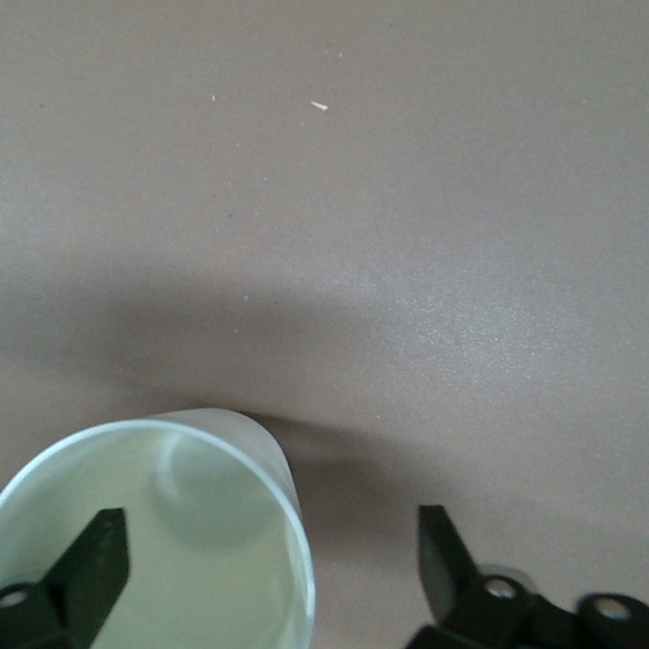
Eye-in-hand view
To center the cup on the tool axis, the gripper moves 28 millimetres to the left and 2 millimetres up.
The forward distance from the fingertips along the approach axis to the cup is 26 millimetres.
